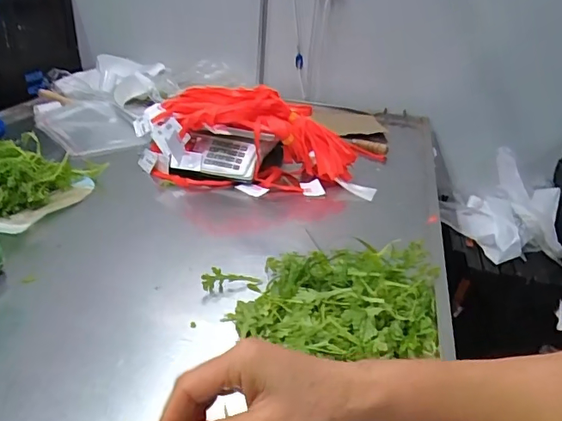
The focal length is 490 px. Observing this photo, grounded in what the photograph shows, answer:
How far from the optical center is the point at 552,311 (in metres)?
1.173

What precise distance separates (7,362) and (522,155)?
4.564 ft

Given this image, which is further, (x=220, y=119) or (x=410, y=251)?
(x=220, y=119)

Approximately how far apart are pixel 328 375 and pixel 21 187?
2.229ft

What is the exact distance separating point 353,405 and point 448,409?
0.063 m

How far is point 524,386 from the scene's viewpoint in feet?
1.028

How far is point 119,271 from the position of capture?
69.6cm

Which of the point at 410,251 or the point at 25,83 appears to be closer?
the point at 410,251

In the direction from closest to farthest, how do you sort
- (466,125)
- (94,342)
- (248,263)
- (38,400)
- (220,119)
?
(38,400) → (94,342) → (220,119) → (248,263) → (466,125)

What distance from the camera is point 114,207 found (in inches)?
34.99

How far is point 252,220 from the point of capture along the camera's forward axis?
986mm

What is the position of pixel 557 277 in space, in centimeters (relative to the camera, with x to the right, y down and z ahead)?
(65.5, 15.8, 115.4)

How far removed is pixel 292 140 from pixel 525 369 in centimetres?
69.6

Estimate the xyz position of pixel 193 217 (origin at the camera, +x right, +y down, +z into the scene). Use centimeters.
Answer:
(-17.5, 1.5, 97.8)

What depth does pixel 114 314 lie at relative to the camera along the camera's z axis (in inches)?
24.24

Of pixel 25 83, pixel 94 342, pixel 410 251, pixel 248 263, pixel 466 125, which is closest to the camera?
pixel 94 342

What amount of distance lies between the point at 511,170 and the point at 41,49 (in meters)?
1.365

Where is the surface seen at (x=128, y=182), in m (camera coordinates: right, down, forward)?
(-0.310, -0.057, 0.988)

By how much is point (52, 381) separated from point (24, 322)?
0.115m

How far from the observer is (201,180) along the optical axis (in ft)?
3.076

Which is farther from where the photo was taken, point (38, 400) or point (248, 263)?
point (248, 263)

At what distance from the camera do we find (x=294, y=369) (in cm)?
29.0

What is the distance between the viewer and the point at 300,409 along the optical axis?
0.278 m
